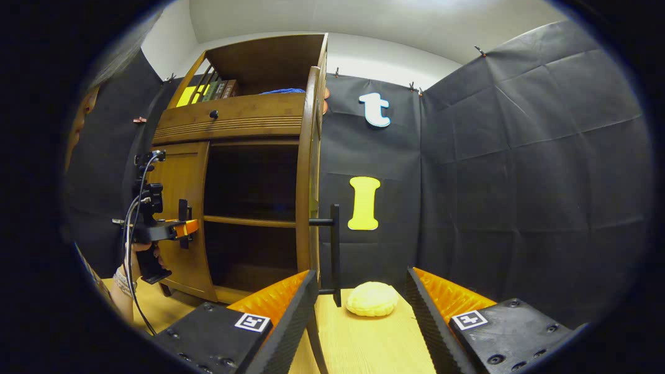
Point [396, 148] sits 1.140m from the camera.
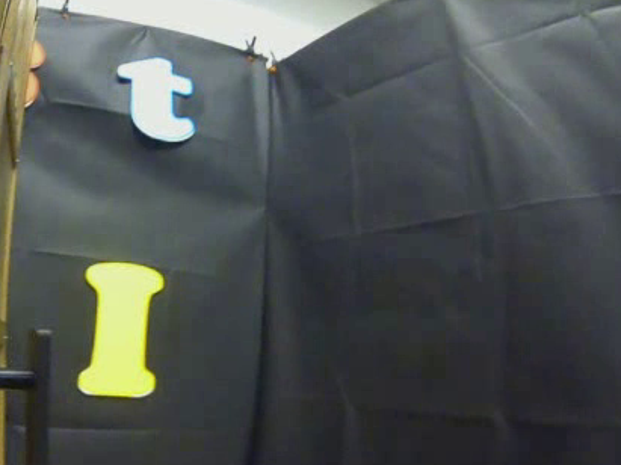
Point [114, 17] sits 1.286m from the camera.
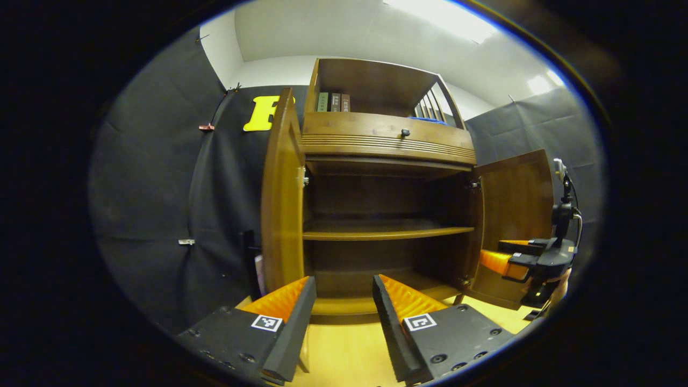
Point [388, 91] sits 0.738m from the camera.
